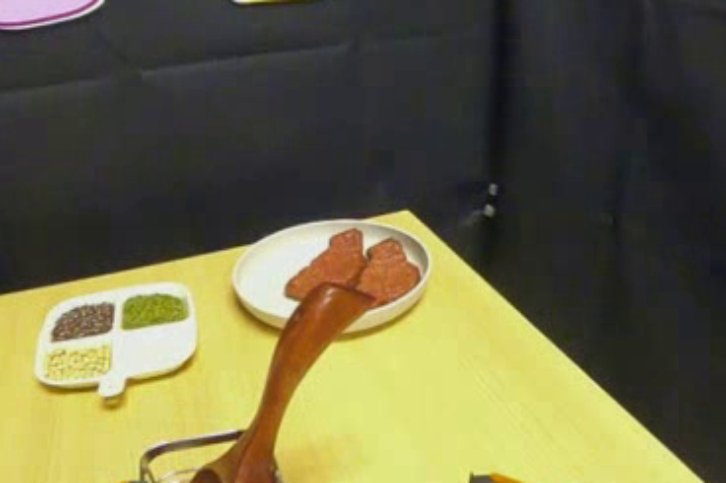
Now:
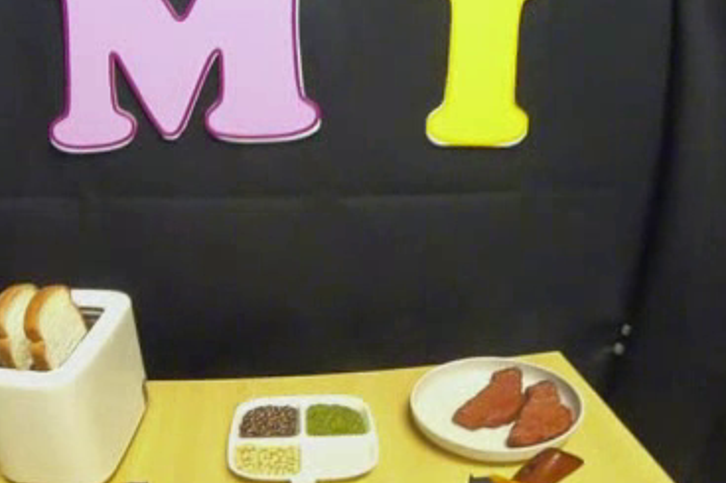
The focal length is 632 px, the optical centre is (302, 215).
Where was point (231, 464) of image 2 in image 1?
[39, 372]
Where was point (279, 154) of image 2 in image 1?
[67, 36]
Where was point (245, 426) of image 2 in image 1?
[58, 331]
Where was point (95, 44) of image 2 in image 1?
out of view
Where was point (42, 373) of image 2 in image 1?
out of view
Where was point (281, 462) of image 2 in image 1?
[91, 363]
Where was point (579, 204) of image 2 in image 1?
[410, 58]
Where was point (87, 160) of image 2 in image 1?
out of view
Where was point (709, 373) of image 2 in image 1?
[591, 226]
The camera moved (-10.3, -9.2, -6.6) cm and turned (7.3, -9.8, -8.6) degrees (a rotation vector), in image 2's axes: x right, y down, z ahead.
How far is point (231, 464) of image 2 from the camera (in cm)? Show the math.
Same point in image 1: (39, 372)
Lens distortion: too large to triangulate
Depth ≈ 60.6 cm
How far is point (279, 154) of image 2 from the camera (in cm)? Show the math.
Same point in image 1: (67, 36)
Lens distortion: too large to triangulate
Depth ≈ 84.4 cm
